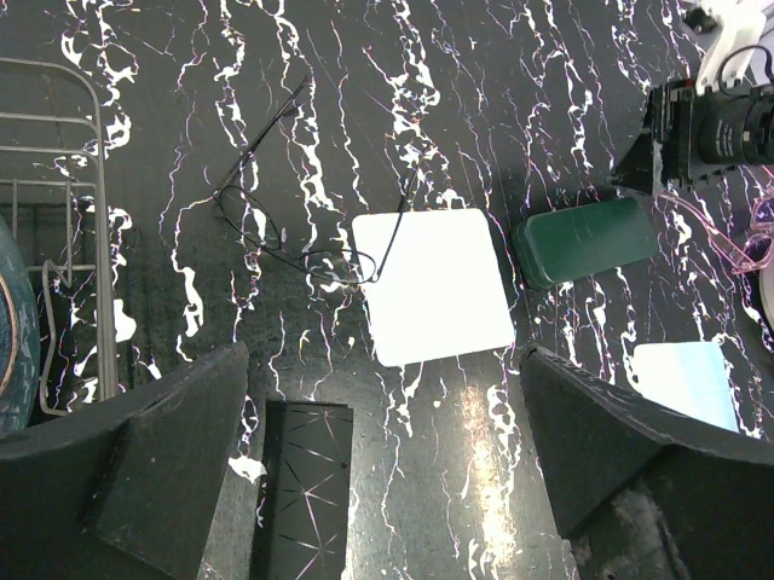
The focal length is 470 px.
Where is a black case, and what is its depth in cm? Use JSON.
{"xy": [304, 485], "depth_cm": 31.6}
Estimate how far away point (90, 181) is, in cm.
34.6
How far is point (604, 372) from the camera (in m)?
0.471
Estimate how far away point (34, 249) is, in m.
0.323
